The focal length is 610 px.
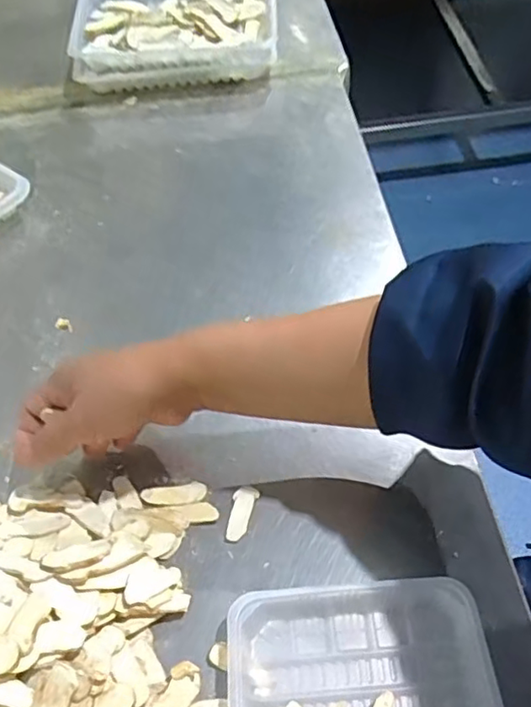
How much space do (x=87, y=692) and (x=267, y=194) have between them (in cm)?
52.4

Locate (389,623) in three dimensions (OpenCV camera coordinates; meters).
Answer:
(0.084, 0.182, 0.374)

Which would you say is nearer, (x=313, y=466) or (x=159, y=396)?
(x=159, y=396)

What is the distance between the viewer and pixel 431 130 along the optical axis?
188.2 cm

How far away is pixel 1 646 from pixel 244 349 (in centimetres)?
22.4

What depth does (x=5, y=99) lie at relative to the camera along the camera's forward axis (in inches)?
32.85

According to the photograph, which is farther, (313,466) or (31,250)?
(31,250)

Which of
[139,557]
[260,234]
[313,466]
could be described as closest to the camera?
[139,557]

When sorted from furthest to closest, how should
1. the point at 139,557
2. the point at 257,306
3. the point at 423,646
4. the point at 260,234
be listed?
1. the point at 260,234
2. the point at 257,306
3. the point at 139,557
4. the point at 423,646

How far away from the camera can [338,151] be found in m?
0.721

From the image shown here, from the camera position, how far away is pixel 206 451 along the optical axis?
1.585 ft

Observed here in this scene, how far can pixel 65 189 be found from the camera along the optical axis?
72.1 cm

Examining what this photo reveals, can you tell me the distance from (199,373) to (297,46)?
596 millimetres

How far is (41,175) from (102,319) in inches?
9.15

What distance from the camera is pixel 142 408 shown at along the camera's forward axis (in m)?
0.400

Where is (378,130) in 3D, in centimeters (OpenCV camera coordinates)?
(31.8, -57.4, 189.2)

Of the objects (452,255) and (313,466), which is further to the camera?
(313,466)

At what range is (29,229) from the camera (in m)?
0.678

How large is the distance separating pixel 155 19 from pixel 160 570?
0.681 metres

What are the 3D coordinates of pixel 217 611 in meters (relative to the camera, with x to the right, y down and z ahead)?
(-0.034, 0.181, 0.392)

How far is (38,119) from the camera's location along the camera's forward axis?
2.656ft

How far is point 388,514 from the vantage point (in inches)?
17.10

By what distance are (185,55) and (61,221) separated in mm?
261
